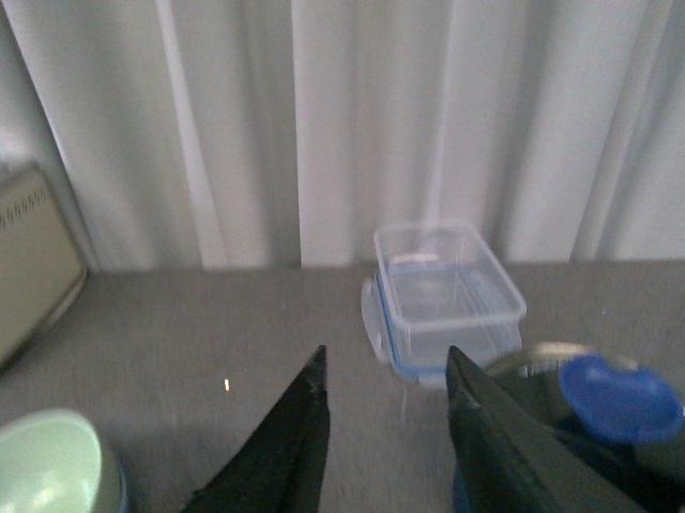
Query: So how far away from us is pixel x=60, y=483 in this picture?
(A) 16.3 centimeters
(B) 32.1 centimeters
Result: (B)
Query: Is pixel x=375, y=218 in excess of 100 centimeters from the lens?
(A) No
(B) Yes
Result: (A)
Query: At what distance from the camera does pixel x=443, y=159 appear?
(A) 54.4 centimeters
(B) 11.7 centimeters
(C) 19.5 centimeters
(D) 32.6 centimeters
Result: (A)
Query: What is the distance between the camera and pixel x=560, y=277?
(A) 99.3 centimeters
(B) 34.9 centimeters
(C) 58.9 centimeters
Result: (C)
Query: What's the range from the camera to pixel x=313, y=248?
(A) 35.6 centimeters
(B) 103.8 centimeters
(C) 20.9 centimeters
(D) 60.8 centimeters
Result: (D)
Query: With pixel x=534, y=16 as zero, what's the depth of pixel x=95, y=230?
(A) 7.1 centimeters
(B) 4.0 centimeters
(C) 12.6 centimeters
Result: (C)
Query: Please determine how far apart pixel x=95, y=230 and pixel x=313, y=248 are.
(A) 3.0 centimeters
(B) 30.3 centimeters
(C) 6.4 centimeters
(D) 14.0 centimeters
Result: (B)
Query: Estimate, in the real 3D scene, the distance from pixel x=60, y=483 to pixel x=534, y=16.
(A) 256.8 centimeters
(B) 127.0 centimeters
(C) 62.7 centimeters
Result: (C)
